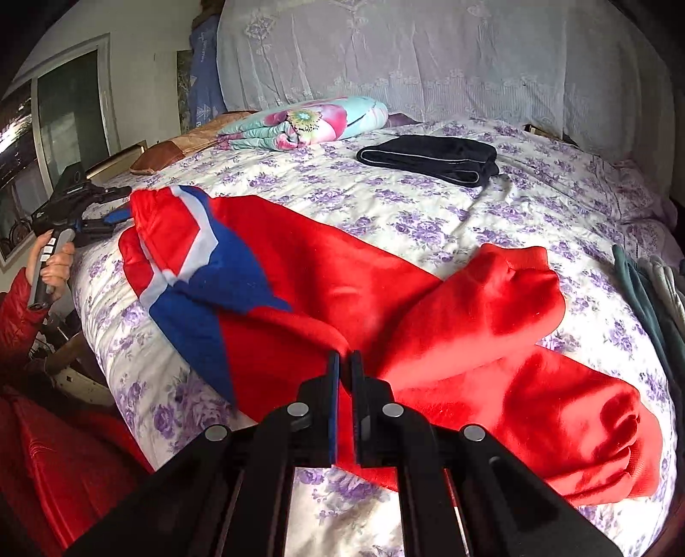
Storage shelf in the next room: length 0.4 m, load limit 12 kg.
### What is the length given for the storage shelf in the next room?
0.4 m

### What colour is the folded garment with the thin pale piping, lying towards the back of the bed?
Black

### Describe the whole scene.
A large garment is spread out across a bed, with the dark jaws of a gripper in front of it. Other folded fabrics lie towards the back and at the right edge of the bed. At the left, a person's hand holds another gripper near the end of the garment.

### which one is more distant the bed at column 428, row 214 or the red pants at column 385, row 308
the bed

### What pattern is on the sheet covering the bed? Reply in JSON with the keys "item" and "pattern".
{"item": "bed sheet", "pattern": "floral"}

